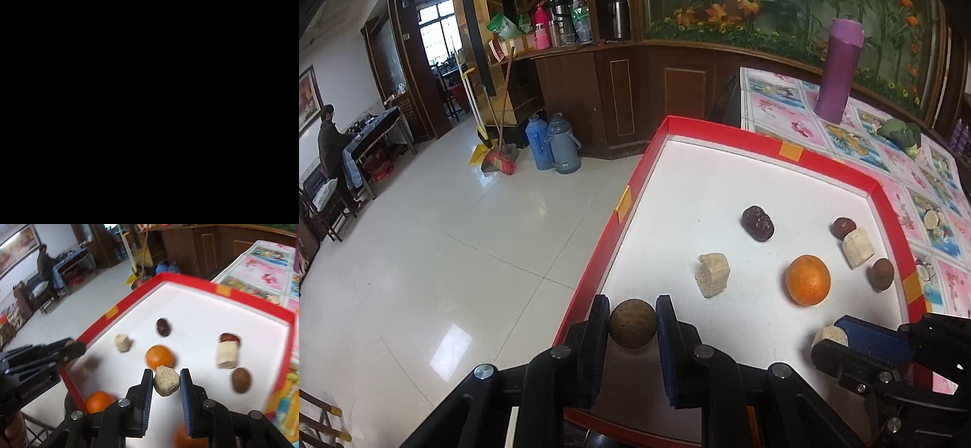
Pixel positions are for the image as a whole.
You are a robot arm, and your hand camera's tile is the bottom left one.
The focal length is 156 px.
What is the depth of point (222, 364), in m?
0.157
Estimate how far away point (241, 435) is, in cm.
6.2
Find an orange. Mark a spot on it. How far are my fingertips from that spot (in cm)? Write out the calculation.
Where the fingertips would meet: at (166, 377), depth ≈ 12.9 cm
Orange: at (160, 356), depth ≈ 16.7 cm
Forward = object depth − fingertip depth = 16.7 − 12.9 = 3.8 cm
Right of the fingertips ≈ -0.7 cm
Down from the fingertips ≈ -1.4 cm
Straight-line distance = √(forward² + right² + down²) = √(3.8² + (-0.7)² + (-1.4)²) = 4.1 cm
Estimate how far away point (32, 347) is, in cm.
14.6
